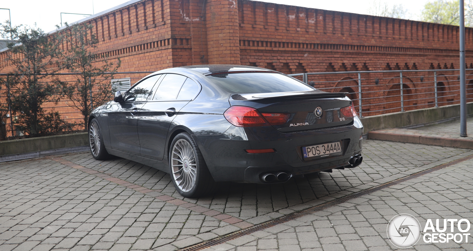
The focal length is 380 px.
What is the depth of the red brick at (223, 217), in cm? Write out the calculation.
Edges: (211, 217), (231, 217)
True size: about 19.7 cm
Size in the image = 231 - 211 = 20 px
Depth = focal length * true size / size in the image = 380 * 19.7 / 20 = 374.3 cm
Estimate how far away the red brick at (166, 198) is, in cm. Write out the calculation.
Edges: (155, 197), (175, 198)
True size: about 23.3 cm
Size in the image = sqrt((175 - 155)^2 + (198 - 197)^2) = 20 px
Depth = focal length * true size / size in the image = 380 * 23.3 / 20 = 442.7 cm
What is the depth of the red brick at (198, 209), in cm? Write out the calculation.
Edges: (187, 208), (210, 210)
True size: about 23.4 cm
Size in the image = sqrt((210 - 187)^2 + (210 - 208)^2) = 23 px
Depth = focal length * true size / size in the image = 380 * 23.4 / 23 = 386.6 cm
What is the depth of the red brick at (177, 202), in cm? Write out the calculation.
Edges: (166, 201), (187, 202)
True size: about 24.0 cm
Size in the image = sqrt((187 - 166)^2 + (202 - 201)^2) = 21 px
Depth = focal length * true size / size in the image = 380 * 24.0 / 21 = 434.3 cm
